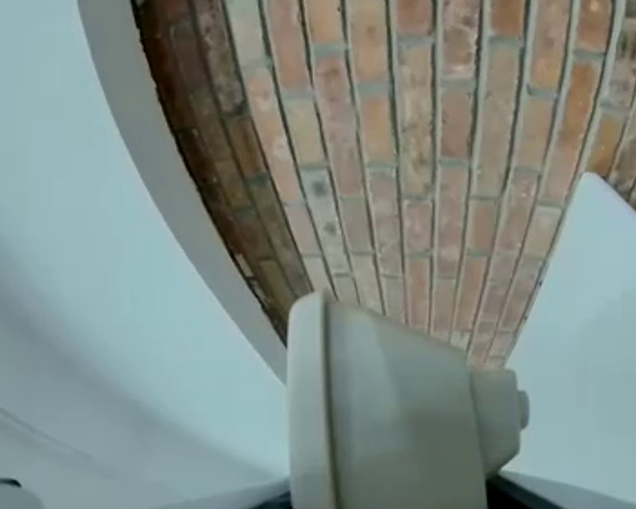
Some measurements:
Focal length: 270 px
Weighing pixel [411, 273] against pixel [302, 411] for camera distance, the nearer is pixel [302, 411].
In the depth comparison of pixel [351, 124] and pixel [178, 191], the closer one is pixel [351, 124].
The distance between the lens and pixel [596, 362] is 8.4 inches.
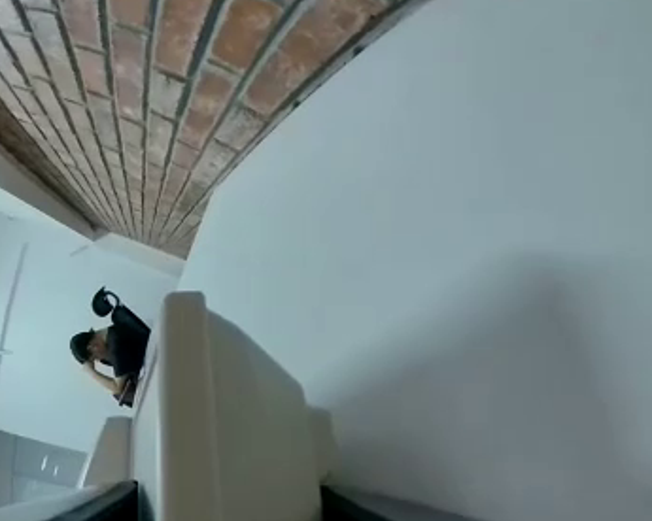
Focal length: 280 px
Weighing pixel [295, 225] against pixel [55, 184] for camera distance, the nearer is pixel [295, 225].
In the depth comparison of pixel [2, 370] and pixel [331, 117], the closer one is pixel [331, 117].
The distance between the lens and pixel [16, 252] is 62.6 inches.
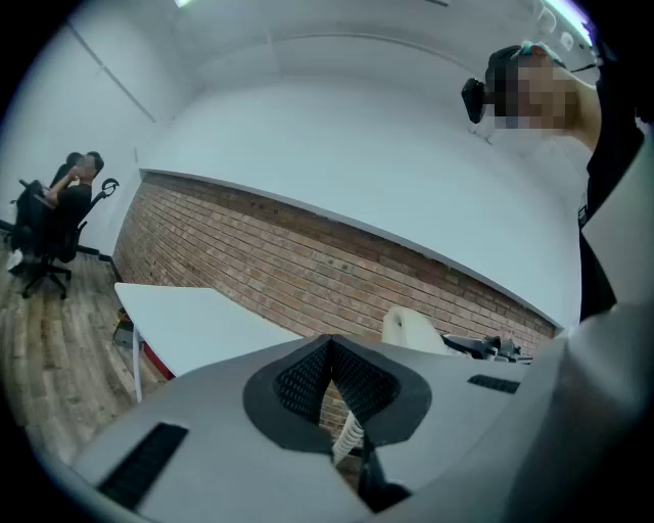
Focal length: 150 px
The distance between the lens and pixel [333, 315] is 31.3 inches.
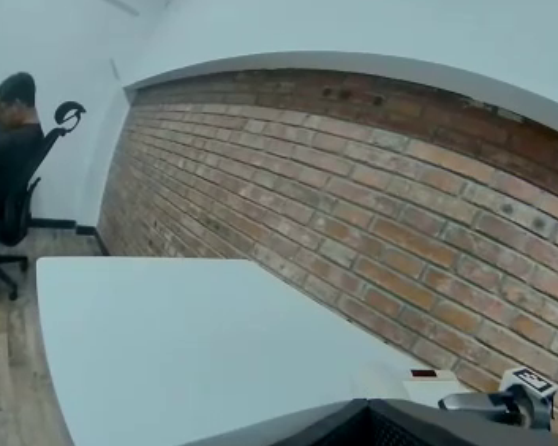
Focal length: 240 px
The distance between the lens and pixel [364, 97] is 26.9 inches.
